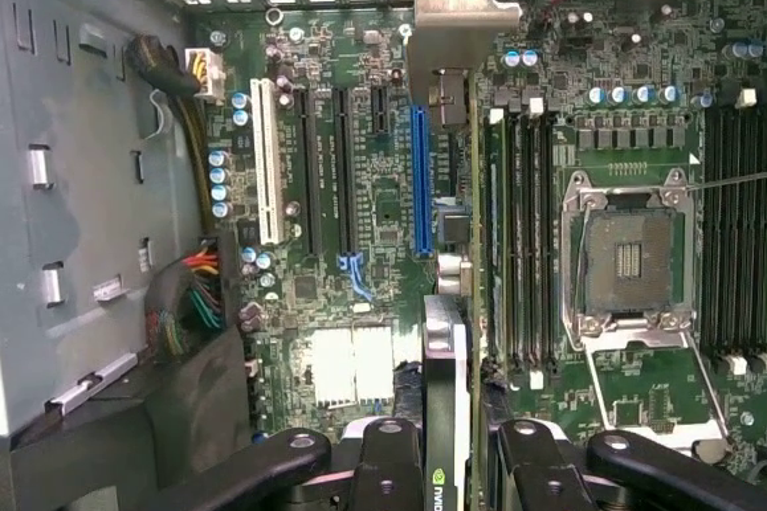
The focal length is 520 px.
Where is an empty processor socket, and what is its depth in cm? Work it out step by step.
Position in the image: (628, 253)
Opposite edges: (629, 209), (629, 311)
Size in pixels = 311 - 209 = 102 px
Actual size ≈ 5.8 cm
Depth = focal length · actual size / size in pixels = 520 · 5.8 / 102 = 29.6 cm
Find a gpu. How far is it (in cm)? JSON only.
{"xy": [447, 367], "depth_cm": 13.4}
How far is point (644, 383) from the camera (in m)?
0.305
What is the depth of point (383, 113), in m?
0.276
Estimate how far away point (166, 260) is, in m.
0.247
